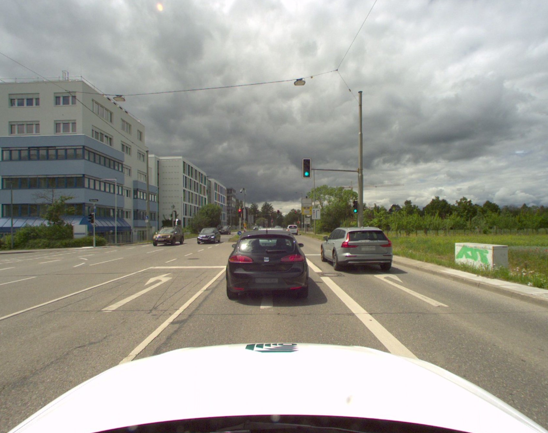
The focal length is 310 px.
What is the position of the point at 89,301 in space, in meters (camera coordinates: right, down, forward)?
(-3.85, 1.75, 6.40)

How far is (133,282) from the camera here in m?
8.77

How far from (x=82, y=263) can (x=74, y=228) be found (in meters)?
20.0

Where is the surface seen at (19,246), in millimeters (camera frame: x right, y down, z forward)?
(-24569, 2829, 29652)

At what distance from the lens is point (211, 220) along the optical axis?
195 ft

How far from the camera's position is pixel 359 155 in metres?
22.4

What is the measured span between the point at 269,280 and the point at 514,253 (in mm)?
17351

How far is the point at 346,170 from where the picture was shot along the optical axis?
2229 cm

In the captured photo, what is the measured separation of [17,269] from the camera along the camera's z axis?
12.8 metres

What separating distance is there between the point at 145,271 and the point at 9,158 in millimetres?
43041

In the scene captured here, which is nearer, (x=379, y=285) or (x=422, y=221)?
(x=379, y=285)

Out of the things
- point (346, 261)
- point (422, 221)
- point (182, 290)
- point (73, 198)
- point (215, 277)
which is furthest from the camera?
point (422, 221)

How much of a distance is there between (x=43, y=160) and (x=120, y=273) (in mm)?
39434

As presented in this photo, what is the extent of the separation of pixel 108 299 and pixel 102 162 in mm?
44974

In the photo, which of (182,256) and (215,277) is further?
(182,256)

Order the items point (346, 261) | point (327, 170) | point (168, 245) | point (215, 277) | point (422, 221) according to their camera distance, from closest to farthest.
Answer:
point (215, 277), point (346, 261), point (327, 170), point (168, 245), point (422, 221)

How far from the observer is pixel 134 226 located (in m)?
54.9

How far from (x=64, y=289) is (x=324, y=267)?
8.01 m

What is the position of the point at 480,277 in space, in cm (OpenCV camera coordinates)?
(518, 154, 803)

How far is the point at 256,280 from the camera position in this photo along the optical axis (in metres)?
6.22

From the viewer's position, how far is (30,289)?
26.6ft

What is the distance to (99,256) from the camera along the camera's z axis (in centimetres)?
1813
